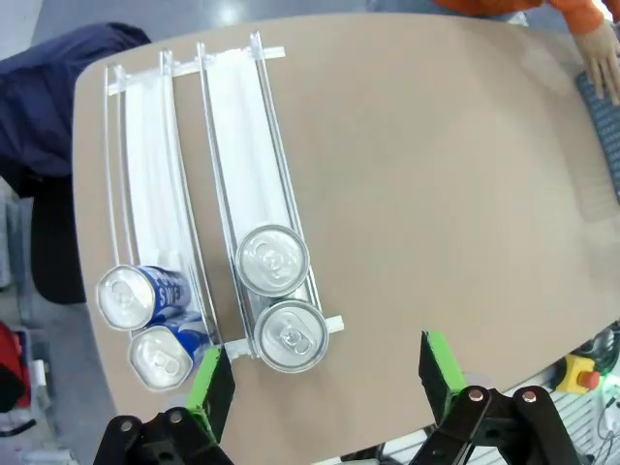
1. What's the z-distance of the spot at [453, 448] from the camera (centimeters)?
8
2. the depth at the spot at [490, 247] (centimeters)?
44
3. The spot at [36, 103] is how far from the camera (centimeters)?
57
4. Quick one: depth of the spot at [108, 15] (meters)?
1.29
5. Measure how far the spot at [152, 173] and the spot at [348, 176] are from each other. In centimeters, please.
24
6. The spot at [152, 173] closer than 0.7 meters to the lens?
yes
